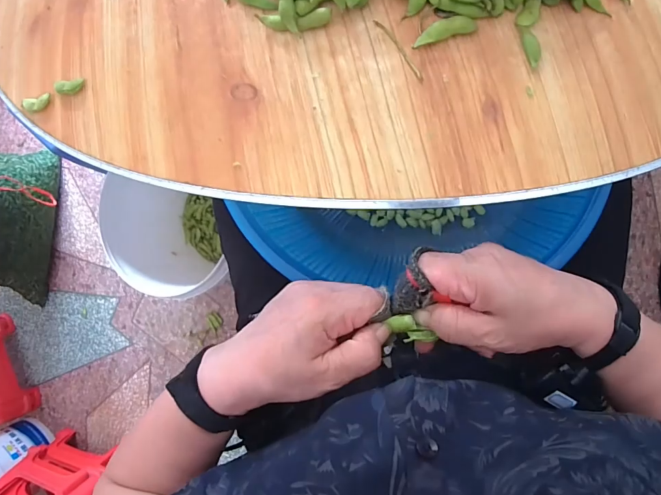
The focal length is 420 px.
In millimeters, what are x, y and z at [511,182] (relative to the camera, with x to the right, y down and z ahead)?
(113, -42, 242)

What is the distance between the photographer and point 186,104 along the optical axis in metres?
0.275

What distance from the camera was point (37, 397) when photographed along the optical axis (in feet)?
4.068

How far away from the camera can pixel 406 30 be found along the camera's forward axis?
24.7cm

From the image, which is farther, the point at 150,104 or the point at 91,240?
the point at 91,240

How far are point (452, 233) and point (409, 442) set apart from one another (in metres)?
0.344

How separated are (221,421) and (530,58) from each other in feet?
1.052

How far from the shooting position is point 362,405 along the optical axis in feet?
0.776

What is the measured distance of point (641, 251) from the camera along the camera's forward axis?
883 mm

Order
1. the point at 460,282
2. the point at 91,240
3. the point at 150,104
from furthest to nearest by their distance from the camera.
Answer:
the point at 91,240 > the point at 150,104 > the point at 460,282

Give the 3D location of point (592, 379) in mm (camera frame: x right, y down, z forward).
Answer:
(192, 96, 252)

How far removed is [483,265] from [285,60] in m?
0.185

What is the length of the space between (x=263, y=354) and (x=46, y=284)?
4.355 ft

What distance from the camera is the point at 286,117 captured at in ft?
0.865

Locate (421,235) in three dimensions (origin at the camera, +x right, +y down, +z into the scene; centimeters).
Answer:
(11.3, -1.6, 51.0)

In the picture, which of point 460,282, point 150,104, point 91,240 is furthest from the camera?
point 91,240

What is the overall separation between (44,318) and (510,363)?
1.464 m

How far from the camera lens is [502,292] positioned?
0.227m

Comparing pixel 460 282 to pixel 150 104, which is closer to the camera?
pixel 460 282

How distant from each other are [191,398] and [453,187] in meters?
0.220

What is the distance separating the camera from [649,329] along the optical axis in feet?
0.761

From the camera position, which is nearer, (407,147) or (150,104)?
(407,147)

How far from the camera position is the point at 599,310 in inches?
8.94
